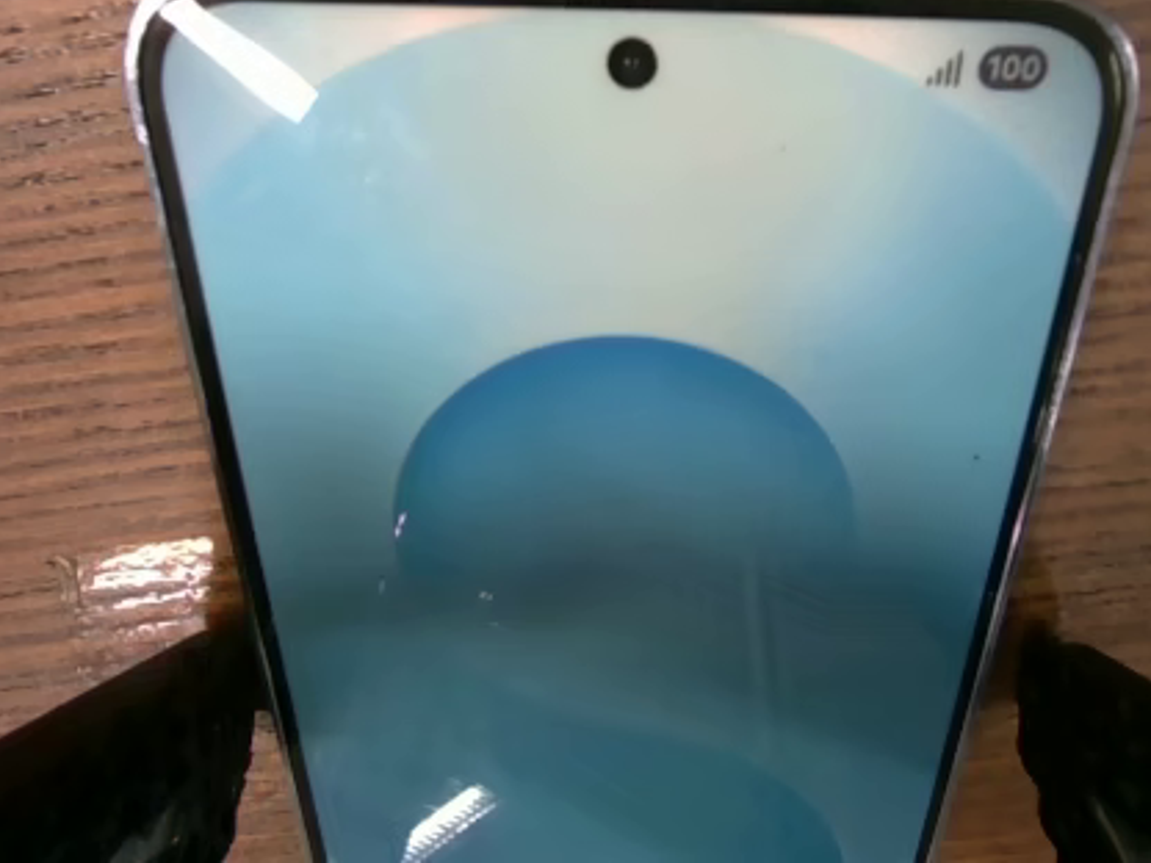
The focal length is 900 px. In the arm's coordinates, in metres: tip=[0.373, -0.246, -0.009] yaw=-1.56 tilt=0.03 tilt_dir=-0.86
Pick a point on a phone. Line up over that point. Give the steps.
Phone: at (632, 236)
Going straight down, the gripper lands at: (645, 685)
Offset right in the image: about -0.001 m
Offset up in the image: about 0.050 m
Image right, in the arm's axes = (cos(yaw), sin(yaw)) = (cos(-1.56), sin(-1.56)) = (0.011, -1.000)
Image up, in the arm's axes = (-sin(yaw), cos(yaw)) = (1.000, 0.011)
Move = offset right * image right + offset up * image up = -0.001 * (0.011, -1.000) + 0.050 * (1.000, 0.011) = (0.050, 0.002) m
Goal = tip + move = (0.373, -0.246) + (0.050, 0.002) = (0.423, -0.244) m
Distance to move = sqrt(0.050^2 + 0.002^2) = 0.050 m
Already lined up (within 0.02 m)? 0.050 >= 0.02, so no
